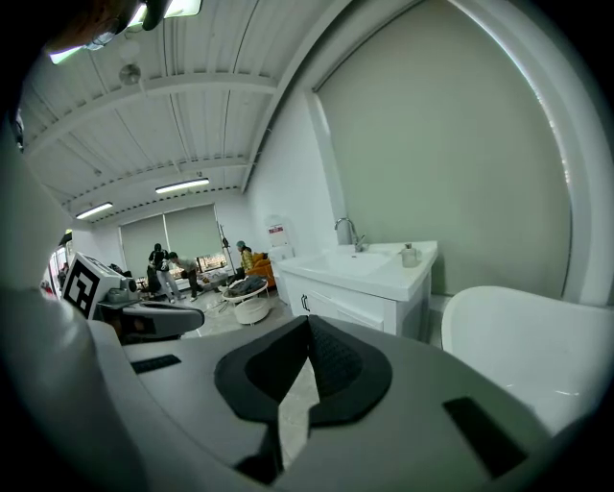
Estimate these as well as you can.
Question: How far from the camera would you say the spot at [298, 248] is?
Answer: 197.3 cm.

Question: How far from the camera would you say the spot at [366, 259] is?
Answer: 92.1 cm.

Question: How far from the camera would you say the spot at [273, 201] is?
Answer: 239.9 cm.

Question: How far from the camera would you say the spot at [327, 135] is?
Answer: 122.6 cm.

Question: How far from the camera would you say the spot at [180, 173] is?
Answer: 218.2 cm.

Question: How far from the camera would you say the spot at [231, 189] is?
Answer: 413.4 cm.

